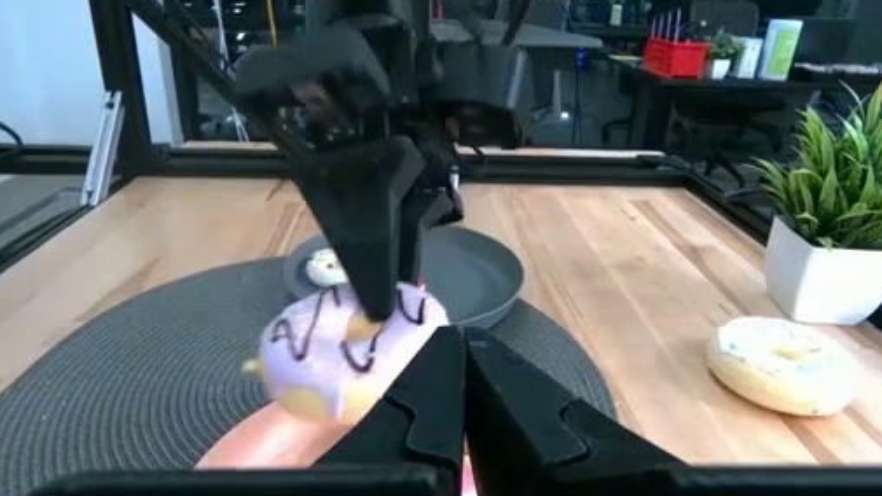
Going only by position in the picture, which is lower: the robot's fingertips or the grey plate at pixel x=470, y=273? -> the robot's fingertips
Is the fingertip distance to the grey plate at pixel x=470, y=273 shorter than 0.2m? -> no
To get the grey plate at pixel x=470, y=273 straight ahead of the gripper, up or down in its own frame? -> down
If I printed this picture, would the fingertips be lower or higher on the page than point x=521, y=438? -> higher
